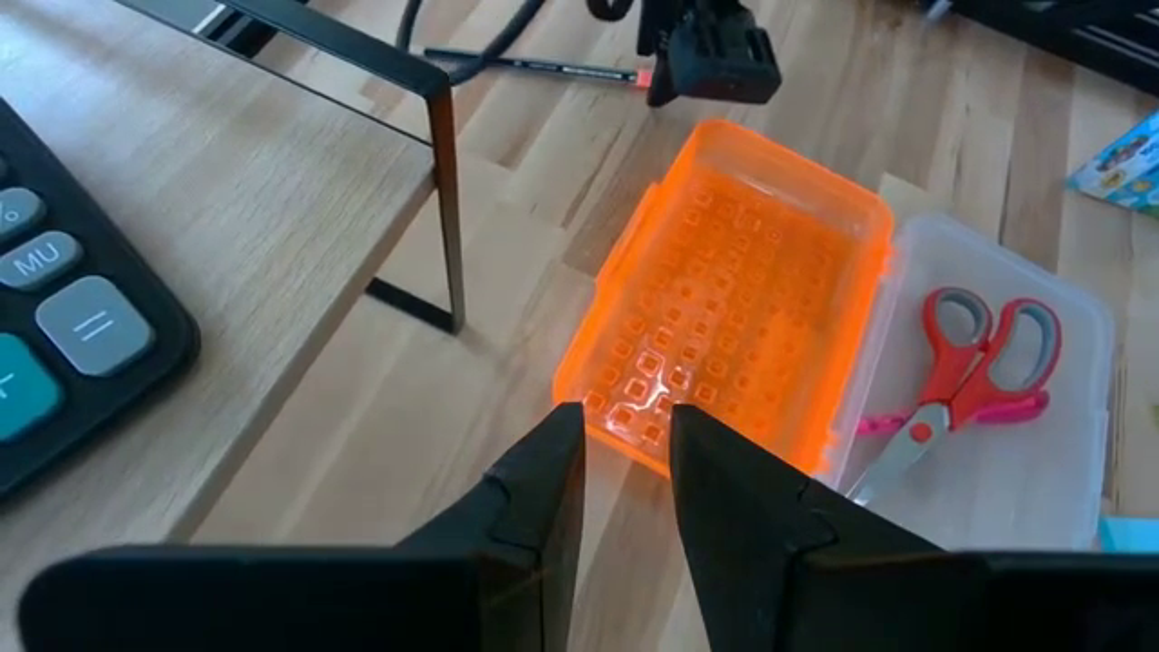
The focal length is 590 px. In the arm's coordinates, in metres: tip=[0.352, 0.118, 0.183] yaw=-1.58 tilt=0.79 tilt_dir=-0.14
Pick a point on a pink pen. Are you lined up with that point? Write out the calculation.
Pink pen: pixel (884, 422)
Going straight down, the gripper lands at: (554, 539)
Offset right in the picture ~ 0.179 m
Offset up in the picture ~ 0.062 m
Picture right, in the arm's axes = (cos(yaw), sin(yaw)) = (cos(-1.58), sin(-1.58)) = (-0.009, -1.000)
Picture up, in the arm's axes = (-sin(yaw), cos(yaw)) = (1.000, -0.009)
Move = offset right * picture right + offset up * picture up = 0.179 * (-0.009, -1.000) + 0.062 * (1.000, -0.009) = (0.060, -0.180) m
Goal = tip + move = (0.352, 0.118) + (0.060, -0.180) = (0.412, -0.062) m
Distance to move = sqrt(0.060**2 + (-0.180)**2) = 0.190 m
Lined up (within 0.02 m)? 0.190 >= 0.02, so no
